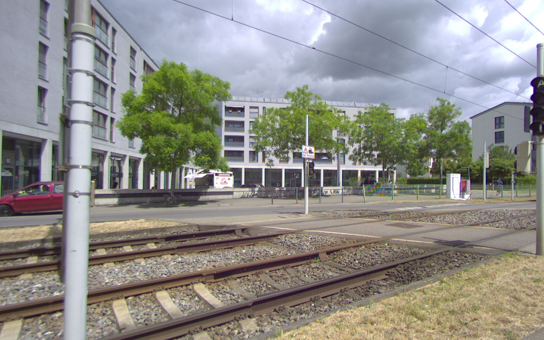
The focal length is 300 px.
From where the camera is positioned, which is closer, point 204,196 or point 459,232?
point 459,232

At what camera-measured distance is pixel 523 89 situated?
18.4ft

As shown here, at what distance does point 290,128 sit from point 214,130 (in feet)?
17.3

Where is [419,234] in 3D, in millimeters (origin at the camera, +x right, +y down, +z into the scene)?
(3794, 1587, 7776)

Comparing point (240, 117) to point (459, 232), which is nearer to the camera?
point (459, 232)

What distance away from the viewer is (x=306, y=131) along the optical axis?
63.4 feet

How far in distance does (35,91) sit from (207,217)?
1667cm

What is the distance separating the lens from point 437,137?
1066 inches

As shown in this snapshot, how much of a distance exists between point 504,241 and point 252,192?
17.0m

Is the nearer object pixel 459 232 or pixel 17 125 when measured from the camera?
pixel 459 232

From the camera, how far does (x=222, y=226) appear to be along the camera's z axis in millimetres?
9698

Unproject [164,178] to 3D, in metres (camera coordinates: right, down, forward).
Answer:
(-18.94, 1.42, 53.97)

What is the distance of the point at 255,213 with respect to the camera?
12374mm

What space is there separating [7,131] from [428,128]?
31.1m

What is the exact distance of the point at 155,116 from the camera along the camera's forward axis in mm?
15184

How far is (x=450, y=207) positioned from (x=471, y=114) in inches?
2319

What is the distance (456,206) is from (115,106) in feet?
98.9

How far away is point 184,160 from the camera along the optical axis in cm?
1621

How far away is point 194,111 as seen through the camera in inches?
715

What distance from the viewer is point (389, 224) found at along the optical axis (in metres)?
9.46

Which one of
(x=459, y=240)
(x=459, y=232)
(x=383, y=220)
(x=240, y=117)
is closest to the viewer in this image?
(x=459, y=240)

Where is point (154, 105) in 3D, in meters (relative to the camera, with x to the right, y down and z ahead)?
(-6.43, -3.39, 16.78)

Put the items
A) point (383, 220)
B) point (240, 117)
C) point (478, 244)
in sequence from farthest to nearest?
1. point (240, 117)
2. point (383, 220)
3. point (478, 244)
